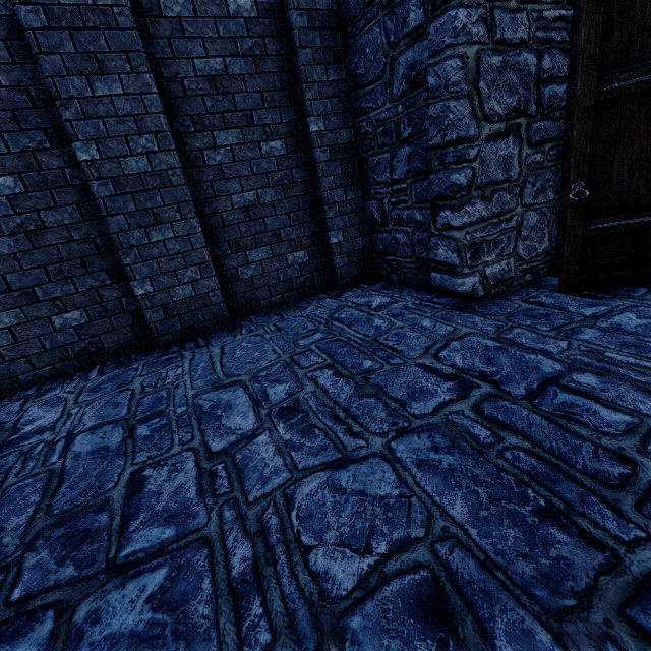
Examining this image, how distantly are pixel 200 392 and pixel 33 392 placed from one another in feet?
7.75

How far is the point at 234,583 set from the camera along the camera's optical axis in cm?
139

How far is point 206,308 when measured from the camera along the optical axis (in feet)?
14.4

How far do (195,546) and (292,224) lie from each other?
4113 mm

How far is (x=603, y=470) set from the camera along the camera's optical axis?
1.54 metres

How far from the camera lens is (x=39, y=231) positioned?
141 inches

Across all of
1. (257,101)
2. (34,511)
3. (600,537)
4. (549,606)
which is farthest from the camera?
(257,101)

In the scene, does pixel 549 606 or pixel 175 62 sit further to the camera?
pixel 175 62

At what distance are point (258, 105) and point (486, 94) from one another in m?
2.74

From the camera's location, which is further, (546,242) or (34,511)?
(546,242)

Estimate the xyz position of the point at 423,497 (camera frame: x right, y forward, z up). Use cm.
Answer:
(48, 159, -84)

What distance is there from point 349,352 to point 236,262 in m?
2.35

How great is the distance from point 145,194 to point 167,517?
345 centimetres

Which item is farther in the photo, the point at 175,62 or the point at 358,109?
the point at 358,109

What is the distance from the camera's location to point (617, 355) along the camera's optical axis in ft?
7.64

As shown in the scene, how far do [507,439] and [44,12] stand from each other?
5260 mm

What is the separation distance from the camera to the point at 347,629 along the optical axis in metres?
1.17

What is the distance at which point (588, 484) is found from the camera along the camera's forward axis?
1.49 metres

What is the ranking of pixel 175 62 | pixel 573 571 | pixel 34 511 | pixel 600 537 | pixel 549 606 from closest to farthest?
pixel 549 606
pixel 573 571
pixel 600 537
pixel 34 511
pixel 175 62

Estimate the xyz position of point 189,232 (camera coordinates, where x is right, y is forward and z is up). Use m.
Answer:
(-1.69, 4.05, 1.16)

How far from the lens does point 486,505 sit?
4.91 feet

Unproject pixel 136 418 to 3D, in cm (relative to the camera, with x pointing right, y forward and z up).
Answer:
(-161, 279, -80)

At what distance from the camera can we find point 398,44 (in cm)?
350
